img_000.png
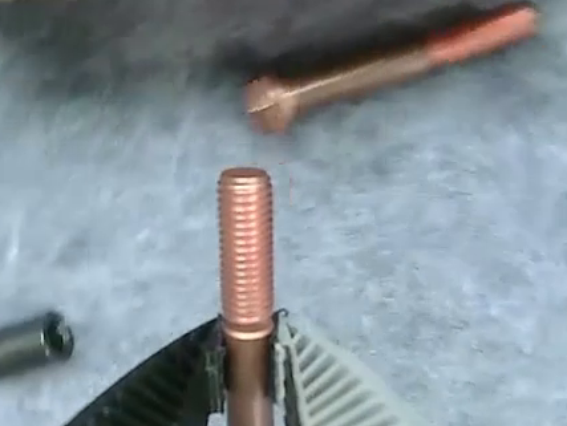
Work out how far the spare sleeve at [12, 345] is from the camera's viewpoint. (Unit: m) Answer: About 0.184 meters
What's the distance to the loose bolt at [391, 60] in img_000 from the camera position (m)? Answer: About 0.166 meters
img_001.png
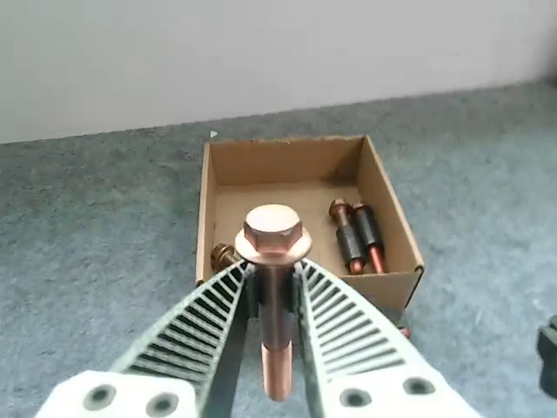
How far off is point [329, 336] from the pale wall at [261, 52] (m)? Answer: About 0.386 meters
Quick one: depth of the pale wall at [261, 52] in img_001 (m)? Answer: About 0.423 meters
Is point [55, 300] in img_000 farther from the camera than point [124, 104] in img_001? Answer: No
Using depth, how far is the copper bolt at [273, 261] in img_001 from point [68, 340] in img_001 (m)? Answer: About 0.230 meters
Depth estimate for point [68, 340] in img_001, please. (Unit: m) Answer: About 0.272 meters
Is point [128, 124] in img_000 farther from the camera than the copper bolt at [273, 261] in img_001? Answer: Yes
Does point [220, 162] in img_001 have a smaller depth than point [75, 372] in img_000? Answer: No
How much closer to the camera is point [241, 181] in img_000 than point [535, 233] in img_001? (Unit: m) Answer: 0.235 meters
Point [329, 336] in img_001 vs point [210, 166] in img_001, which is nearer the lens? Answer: Point [329, 336] in img_001
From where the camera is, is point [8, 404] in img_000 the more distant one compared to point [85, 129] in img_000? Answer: Yes
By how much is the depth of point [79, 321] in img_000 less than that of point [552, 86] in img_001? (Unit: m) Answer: 0.337 meters
